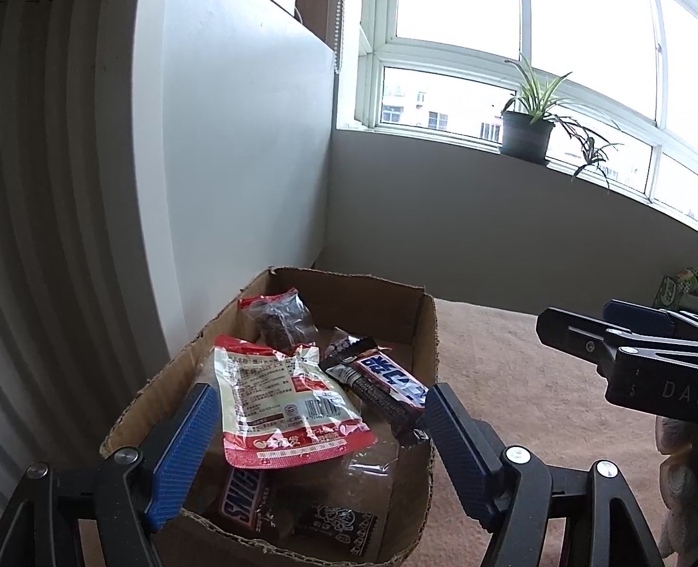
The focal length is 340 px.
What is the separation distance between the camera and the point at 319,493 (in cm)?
17.9

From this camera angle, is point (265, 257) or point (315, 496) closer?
point (315, 496)

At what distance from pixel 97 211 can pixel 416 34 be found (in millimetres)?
1581

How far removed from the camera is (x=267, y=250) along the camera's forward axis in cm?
50.2

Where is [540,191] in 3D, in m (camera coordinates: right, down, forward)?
(0.495, -0.239, 0.745)

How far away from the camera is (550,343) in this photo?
0.469 feet

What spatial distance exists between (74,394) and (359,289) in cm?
34.2

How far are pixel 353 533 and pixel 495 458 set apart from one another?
0.129 m

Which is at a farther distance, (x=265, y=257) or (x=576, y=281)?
(x=576, y=281)

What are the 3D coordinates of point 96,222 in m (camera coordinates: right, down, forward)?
(-0.197, -0.051, 0.208)

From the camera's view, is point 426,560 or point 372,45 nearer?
point 426,560

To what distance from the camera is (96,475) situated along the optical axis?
0.177ft

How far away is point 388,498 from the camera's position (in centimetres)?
18.4

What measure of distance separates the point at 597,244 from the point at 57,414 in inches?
46.31

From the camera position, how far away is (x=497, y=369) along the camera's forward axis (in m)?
0.319

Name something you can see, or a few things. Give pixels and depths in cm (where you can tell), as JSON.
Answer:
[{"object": "brown cardboard box", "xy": [416, 339]}, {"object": "dark candy bar", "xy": [381, 381], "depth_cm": 18.9}]

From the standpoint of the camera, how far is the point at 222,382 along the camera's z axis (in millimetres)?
175

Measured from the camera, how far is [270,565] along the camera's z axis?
0.108 m
